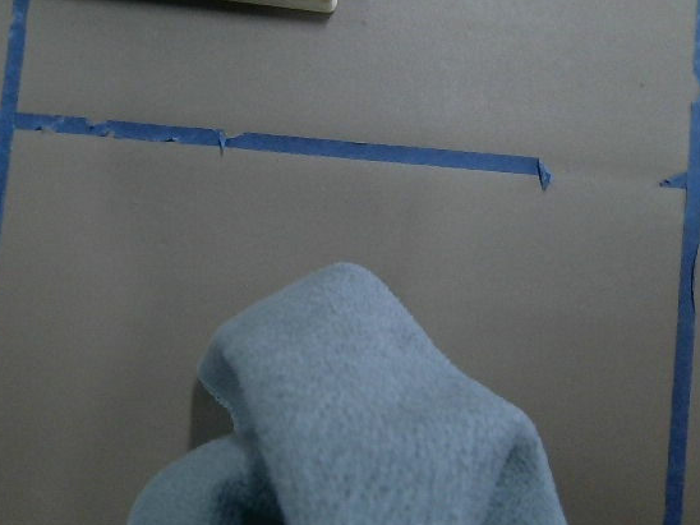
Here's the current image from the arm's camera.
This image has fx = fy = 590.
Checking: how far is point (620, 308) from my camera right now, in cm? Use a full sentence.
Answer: The distance between the lens and point (620, 308) is 33.3 centimetres.
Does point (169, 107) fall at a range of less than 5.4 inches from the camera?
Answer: No.
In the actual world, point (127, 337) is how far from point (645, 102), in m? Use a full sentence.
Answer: In the real scene, point (127, 337) and point (645, 102) are separated by 0.322 metres, point to point.
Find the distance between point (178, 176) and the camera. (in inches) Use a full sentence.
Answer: Measured from the camera, point (178, 176) is 13.2 inches away.
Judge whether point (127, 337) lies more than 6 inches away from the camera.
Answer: Yes.
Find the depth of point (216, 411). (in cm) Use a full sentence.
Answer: From the lens, point (216, 411) is about 32.8 centimetres away.
